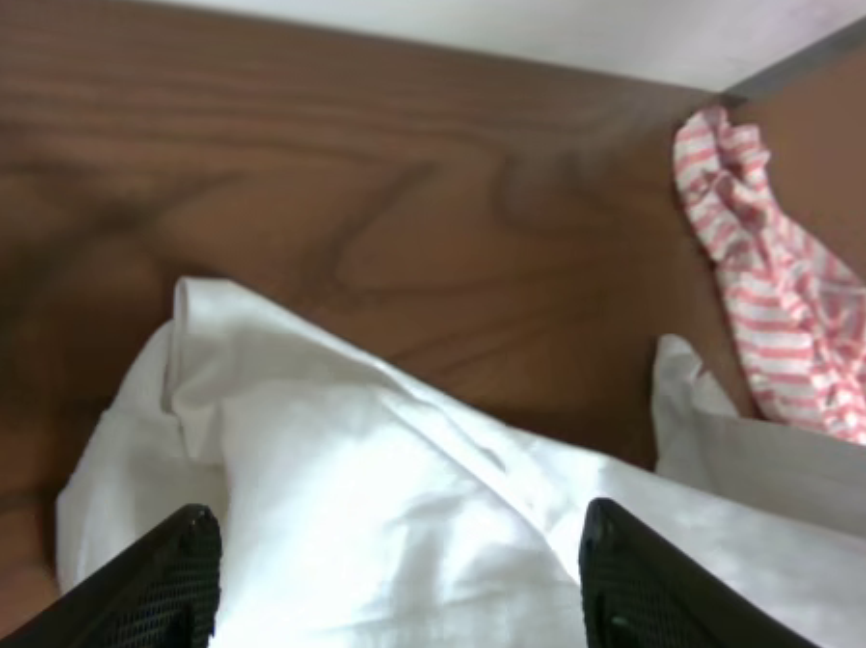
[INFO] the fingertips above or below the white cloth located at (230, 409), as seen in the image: below
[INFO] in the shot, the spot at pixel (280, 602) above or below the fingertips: below
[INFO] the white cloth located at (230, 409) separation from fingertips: 0.068 meters
